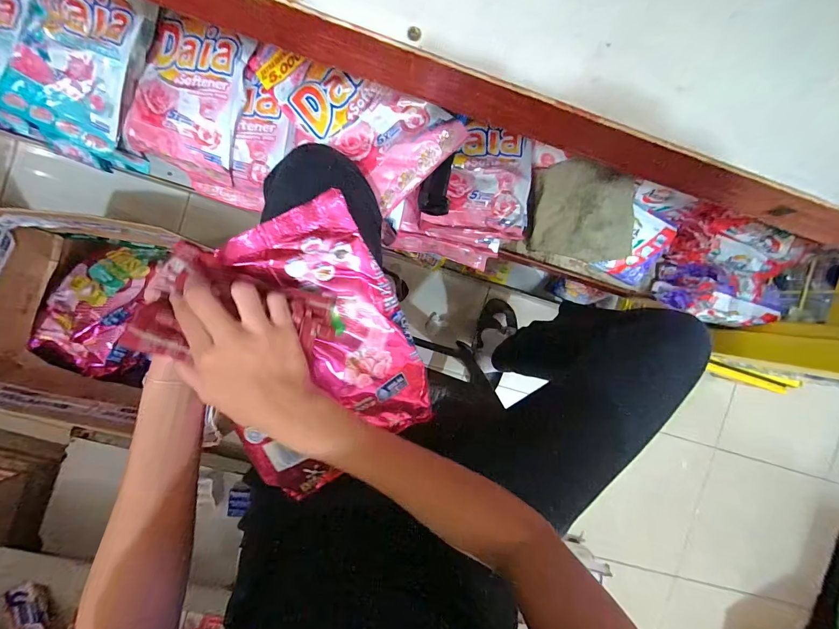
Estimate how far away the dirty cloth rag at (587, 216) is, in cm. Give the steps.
Edges: (528, 212), (634, 212)
Real size ~ 15.0 cm
Apparent size = 634 - 528 = 106 px
Focal length ~ 360 px
Distance from the camera = focal length * real size / apparent size = 360 * 15.0 / 106 = 50.9 cm
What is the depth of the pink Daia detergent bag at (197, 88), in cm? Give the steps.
Edges: (218, 27), (171, 163)
Real size ~ 18.4 cm
Apparent size = sqrt((218 - 171)**2 + (163 - 27)**2) = 144 px
Distance from the camera = focal length * real size / apparent size = 360 * 18.4 / 144 = 46.0 cm
